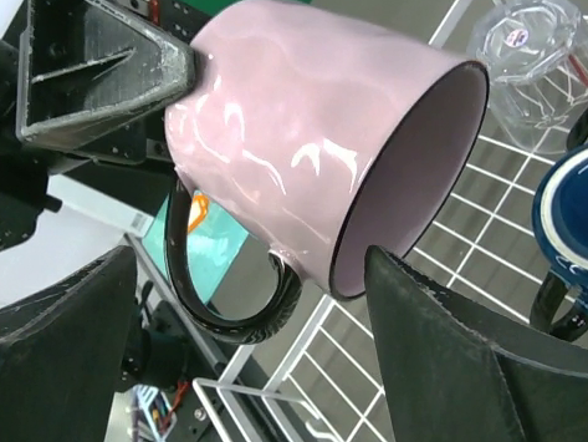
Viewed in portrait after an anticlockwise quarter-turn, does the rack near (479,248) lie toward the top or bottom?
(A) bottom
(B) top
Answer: B
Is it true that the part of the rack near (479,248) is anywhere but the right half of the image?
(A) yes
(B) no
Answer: B
